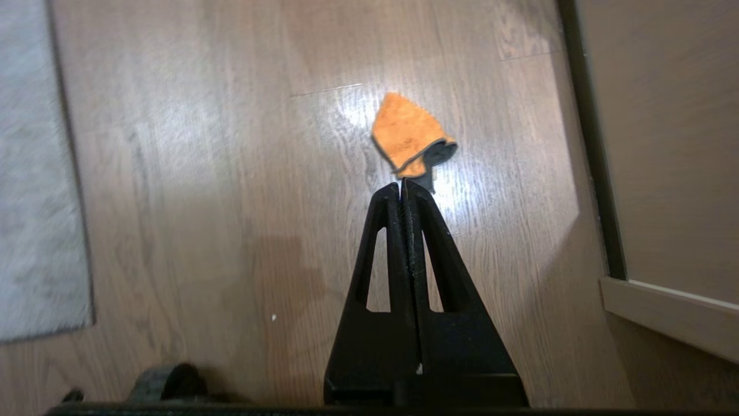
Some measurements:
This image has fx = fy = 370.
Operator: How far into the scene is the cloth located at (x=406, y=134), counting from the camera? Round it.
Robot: 0.64 meters
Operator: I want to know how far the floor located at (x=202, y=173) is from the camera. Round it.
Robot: 0.66 meters
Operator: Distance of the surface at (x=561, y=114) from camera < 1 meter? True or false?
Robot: True
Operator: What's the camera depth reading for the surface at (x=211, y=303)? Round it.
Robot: 0.65 meters
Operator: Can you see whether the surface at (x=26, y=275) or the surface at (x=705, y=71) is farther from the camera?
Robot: The surface at (x=26, y=275)
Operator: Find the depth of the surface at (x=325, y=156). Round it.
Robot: 0.67 meters
